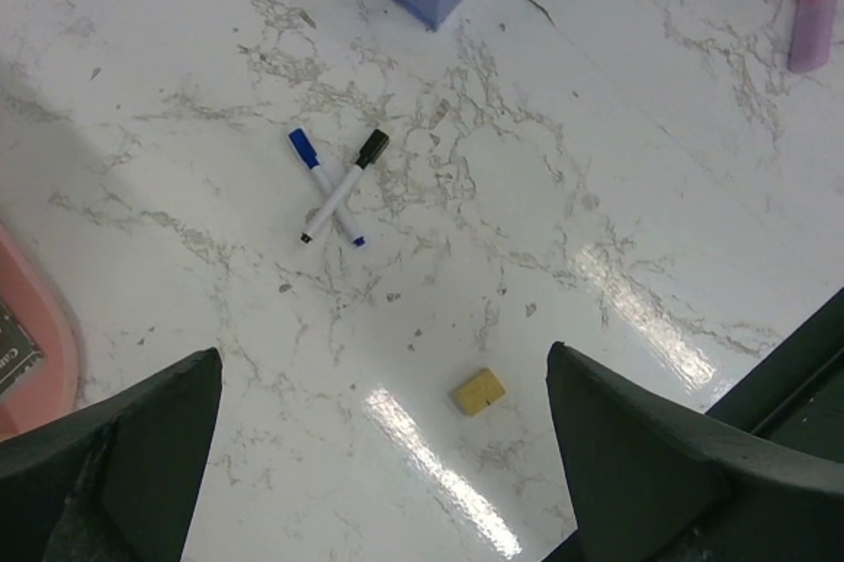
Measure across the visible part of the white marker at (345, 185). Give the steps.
Actual size ≈ 10.4 cm
Edges: (303, 242), (384, 134)
Size in pixels = sqrt((384 - 303)^2 + (242 - 134)^2) = 135 px
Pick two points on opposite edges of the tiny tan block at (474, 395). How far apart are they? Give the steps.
Actual size ≈ 3.3 cm
Edges: (461, 405), (498, 379)
Size in pixels = sqrt((498 - 461)^2 + (405 - 379)^2) = 45 px
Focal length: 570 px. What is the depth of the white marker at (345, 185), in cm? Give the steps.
Distance from the camera = focal length * actual size / size in pixels = 570 * 10.4 / 135 = 43.9 cm
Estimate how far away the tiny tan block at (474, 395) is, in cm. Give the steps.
Distance from the camera = focal length * actual size / size in pixels = 570 * 3.3 / 45 = 41.8 cm
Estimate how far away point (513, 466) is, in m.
0.420
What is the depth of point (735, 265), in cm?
41.6
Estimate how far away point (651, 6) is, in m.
0.438
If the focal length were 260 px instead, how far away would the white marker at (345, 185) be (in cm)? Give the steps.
Distance from the camera = focal length * actual size / size in pixels = 260 * 10.4 / 135 = 20.0 cm
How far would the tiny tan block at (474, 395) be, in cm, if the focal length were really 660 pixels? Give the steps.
Distance from the camera = focal length * actual size / size in pixels = 660 * 3.3 / 45 = 48.4 cm
